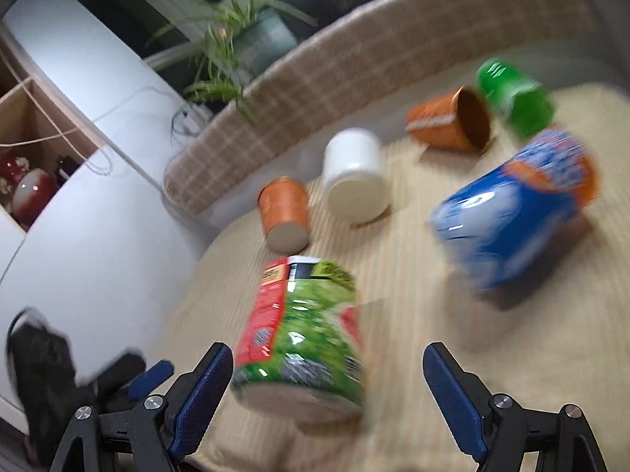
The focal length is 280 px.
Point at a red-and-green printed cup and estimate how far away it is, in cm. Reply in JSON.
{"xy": [301, 340], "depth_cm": 13.7}
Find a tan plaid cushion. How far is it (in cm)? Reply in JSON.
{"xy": [332, 89], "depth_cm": 34.2}
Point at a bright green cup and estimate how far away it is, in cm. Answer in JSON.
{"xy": [516, 93], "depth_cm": 17.1}
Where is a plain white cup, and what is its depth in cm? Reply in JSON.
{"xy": [356, 180], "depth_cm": 24.1}
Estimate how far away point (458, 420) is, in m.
0.070
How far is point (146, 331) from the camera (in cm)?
49.2
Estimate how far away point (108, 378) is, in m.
0.111
